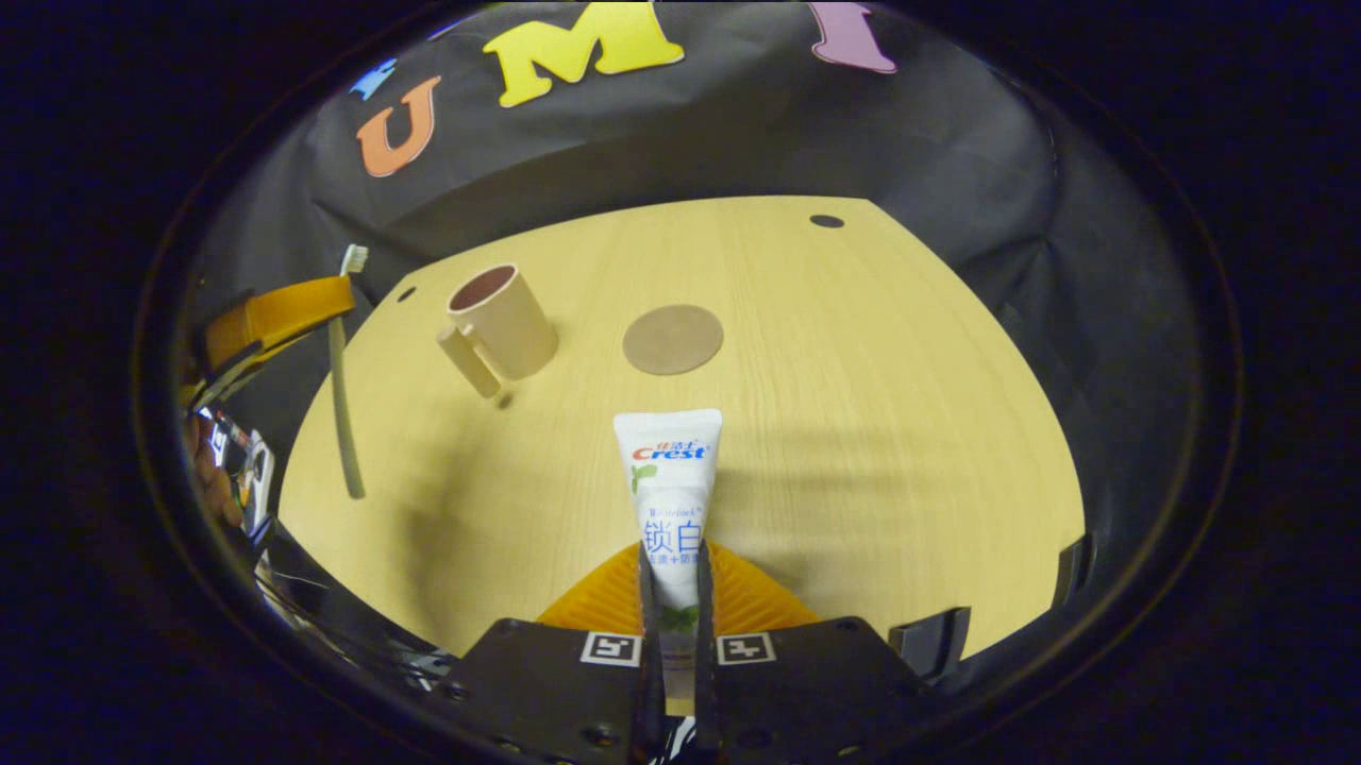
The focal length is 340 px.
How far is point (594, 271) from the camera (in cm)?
42.0
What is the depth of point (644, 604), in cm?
8.8
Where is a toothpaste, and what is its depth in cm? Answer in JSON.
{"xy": [668, 442], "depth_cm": 14.8}
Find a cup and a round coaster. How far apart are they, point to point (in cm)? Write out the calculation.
Cup: at (498, 325), depth ~ 26.0 cm
Round coaster: at (673, 338), depth ~ 30.8 cm
Offset in the image plane ~ 15.0 cm
Depth offset = 30.8 - 26.0 = 4.8 cm
Total distance = sqrt(offset in the image plane**2 + depth offset**2) = sqrt(15.0**2 + 4.8**2) = 15.7 cm
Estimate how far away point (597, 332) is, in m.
0.334
